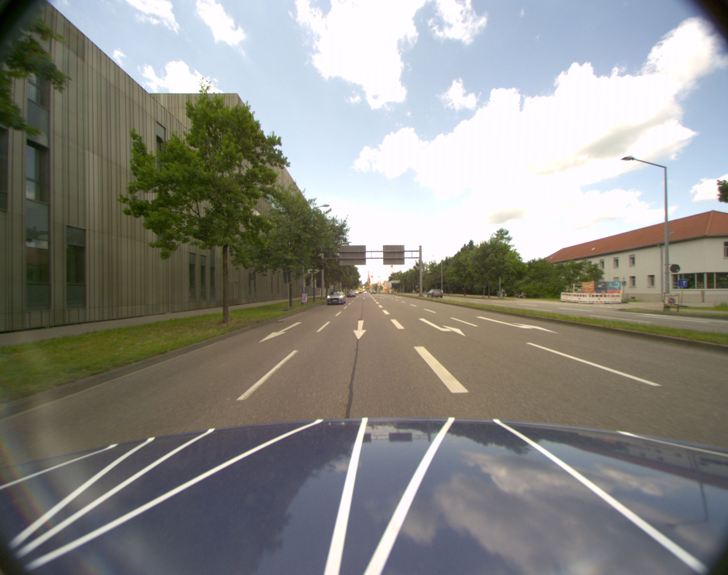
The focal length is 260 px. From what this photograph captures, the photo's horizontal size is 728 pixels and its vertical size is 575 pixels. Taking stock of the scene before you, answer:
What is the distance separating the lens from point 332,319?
14.4 m

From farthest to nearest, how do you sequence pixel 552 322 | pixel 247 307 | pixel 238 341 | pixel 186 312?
pixel 247 307 → pixel 186 312 → pixel 552 322 → pixel 238 341

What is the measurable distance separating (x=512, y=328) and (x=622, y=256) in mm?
51549

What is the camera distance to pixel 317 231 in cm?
1981

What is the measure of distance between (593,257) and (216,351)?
65.1 meters

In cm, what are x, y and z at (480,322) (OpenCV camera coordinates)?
(504, 141, 1121)

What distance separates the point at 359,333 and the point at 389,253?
30.1 meters

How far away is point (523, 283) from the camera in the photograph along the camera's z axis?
46149mm

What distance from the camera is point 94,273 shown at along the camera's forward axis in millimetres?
12296

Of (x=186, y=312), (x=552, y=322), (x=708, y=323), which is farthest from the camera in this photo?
(x=186, y=312)

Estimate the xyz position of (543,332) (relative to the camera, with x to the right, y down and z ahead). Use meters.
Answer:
(5.94, 1.40, 8.51)

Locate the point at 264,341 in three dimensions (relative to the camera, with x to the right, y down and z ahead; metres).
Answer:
(-3.43, 1.75, 8.68)

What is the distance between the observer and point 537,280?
42.7 m

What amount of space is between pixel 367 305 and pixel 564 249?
6637 centimetres

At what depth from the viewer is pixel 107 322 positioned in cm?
1290

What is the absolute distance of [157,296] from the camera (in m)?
16.0

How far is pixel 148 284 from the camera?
50.1 feet

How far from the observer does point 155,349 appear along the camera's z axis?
7282 millimetres

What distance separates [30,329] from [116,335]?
4.28m

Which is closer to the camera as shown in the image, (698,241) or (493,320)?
(493,320)

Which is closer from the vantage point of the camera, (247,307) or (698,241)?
(247,307)

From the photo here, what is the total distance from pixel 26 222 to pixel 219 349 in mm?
9941

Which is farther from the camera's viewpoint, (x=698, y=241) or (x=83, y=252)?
(x=698, y=241)
